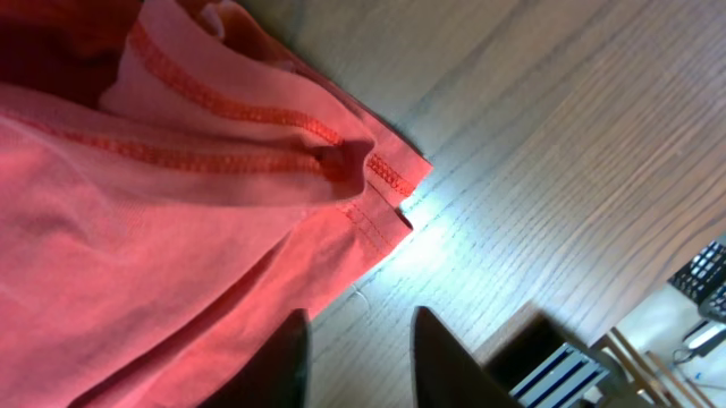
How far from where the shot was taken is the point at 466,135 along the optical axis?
17.1 centimetres

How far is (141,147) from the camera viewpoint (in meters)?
0.111

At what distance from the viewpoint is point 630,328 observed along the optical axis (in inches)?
64.72

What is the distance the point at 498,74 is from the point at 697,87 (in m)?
0.113

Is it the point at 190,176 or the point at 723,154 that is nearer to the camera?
the point at 190,176

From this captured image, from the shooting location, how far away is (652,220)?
220mm

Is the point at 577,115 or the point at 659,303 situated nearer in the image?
the point at 577,115

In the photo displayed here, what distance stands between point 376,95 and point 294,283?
0.316ft

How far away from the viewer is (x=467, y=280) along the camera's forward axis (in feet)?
0.690

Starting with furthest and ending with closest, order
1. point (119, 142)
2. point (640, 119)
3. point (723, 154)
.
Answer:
point (723, 154), point (640, 119), point (119, 142)

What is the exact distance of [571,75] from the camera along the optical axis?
0.552 feet

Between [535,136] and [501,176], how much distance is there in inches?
0.97

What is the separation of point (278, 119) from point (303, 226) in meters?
0.054

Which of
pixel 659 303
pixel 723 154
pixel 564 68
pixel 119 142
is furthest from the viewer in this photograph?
pixel 659 303

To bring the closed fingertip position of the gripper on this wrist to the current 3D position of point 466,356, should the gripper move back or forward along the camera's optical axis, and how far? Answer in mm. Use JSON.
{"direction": "back", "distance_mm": 24}

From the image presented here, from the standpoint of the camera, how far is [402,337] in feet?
0.718

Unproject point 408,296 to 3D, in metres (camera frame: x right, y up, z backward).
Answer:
(0.028, -0.053, -0.206)

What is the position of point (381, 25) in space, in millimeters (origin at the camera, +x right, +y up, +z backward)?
(9, 69, -143)

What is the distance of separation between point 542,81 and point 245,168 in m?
0.136

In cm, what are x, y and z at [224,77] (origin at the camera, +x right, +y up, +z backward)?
(-4.3, 3.9, -11.5)

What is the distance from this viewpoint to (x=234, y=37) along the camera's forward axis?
0.132m

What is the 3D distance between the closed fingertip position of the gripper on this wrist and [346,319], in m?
0.114

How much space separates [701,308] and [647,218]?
156.6 centimetres

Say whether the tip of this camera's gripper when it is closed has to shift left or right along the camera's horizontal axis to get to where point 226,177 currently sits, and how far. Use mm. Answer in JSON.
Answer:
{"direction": "left", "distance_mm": 44}

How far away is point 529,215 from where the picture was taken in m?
0.199

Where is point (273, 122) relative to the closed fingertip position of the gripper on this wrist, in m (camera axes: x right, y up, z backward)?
(-0.030, 0.063, -0.034)
